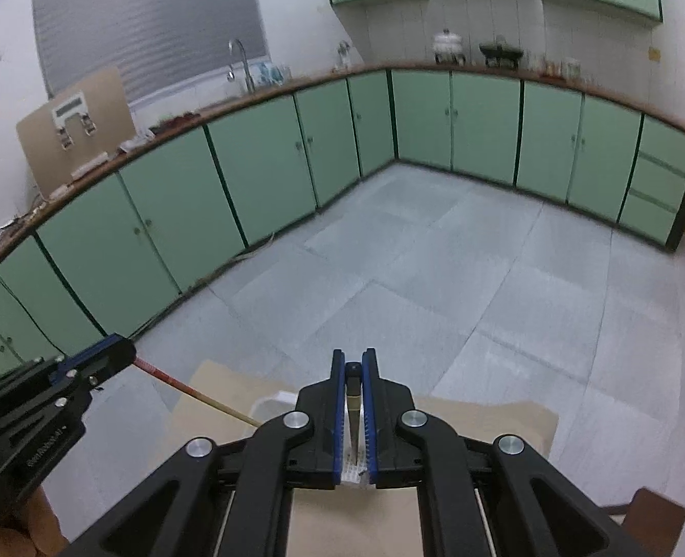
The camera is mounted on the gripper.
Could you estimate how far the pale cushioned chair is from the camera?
no pale cushioned chair in this image

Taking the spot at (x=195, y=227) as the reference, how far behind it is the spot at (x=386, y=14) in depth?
roughly 0.59 m

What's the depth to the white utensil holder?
roughly 0.32 m

